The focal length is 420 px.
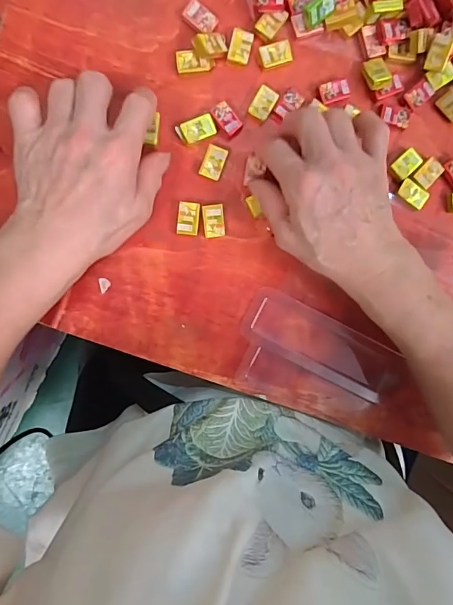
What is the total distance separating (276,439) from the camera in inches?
13.25

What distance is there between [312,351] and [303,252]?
0.103m

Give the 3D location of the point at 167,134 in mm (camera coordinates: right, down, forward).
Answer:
(-47, -134, 335)

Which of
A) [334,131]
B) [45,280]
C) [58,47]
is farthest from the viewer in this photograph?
[58,47]

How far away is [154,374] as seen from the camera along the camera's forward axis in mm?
399

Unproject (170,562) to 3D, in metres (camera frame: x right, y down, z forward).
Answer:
(-0.027, 0.127, 0.204)

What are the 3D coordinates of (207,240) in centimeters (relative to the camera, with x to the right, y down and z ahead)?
(-1.5, -5.1, 34.6)

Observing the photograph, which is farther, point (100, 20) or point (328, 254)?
point (100, 20)

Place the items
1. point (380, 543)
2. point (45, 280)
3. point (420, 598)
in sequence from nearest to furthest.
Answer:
point (420, 598), point (380, 543), point (45, 280)

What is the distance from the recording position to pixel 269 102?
33.8 centimetres

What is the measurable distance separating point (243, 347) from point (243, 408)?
0.166ft

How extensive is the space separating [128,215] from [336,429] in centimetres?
24.7

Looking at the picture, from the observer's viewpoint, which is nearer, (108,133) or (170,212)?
(108,133)

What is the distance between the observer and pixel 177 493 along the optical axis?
25.4cm

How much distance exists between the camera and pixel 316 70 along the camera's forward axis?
34.9cm

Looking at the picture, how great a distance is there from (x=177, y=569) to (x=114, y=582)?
0.096 feet

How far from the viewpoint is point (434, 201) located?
0.366m

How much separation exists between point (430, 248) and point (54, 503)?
38.5 centimetres

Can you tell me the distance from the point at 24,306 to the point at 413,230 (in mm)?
318

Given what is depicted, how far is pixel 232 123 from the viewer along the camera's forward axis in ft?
1.104

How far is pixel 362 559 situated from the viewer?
0.744ft

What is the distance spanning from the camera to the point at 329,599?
0.204m

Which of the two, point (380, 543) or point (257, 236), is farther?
point (257, 236)
